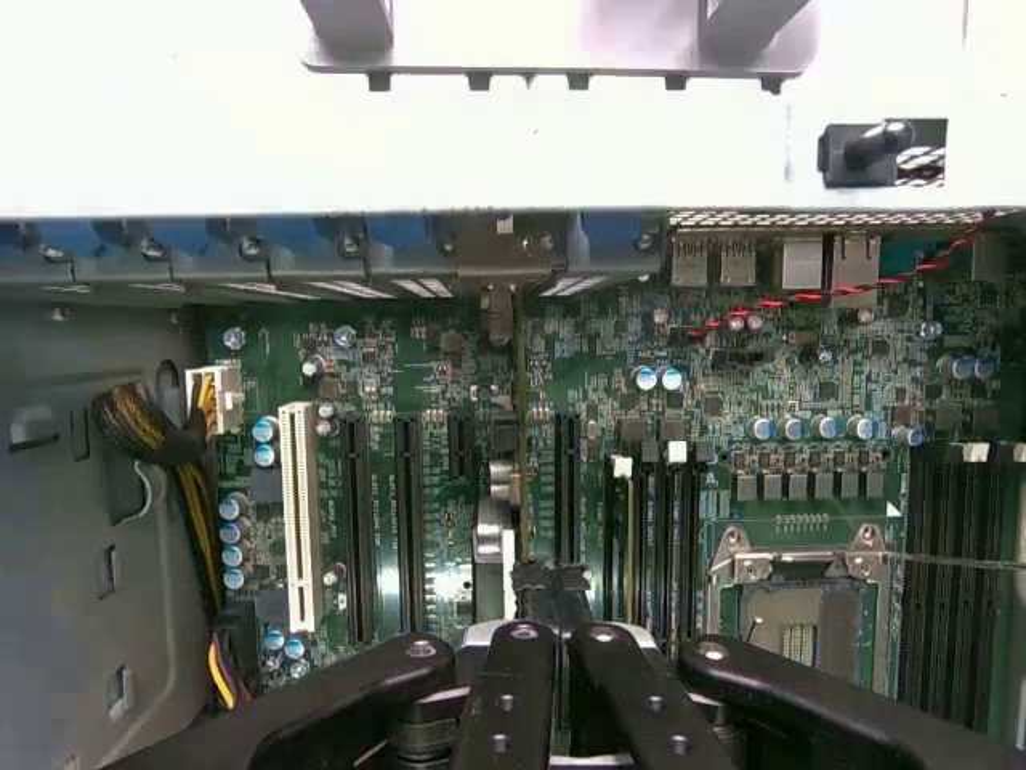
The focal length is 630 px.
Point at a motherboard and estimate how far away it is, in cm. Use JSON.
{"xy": [702, 441], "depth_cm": 23.2}
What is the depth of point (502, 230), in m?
0.13
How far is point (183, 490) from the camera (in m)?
0.23
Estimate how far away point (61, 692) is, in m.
0.17
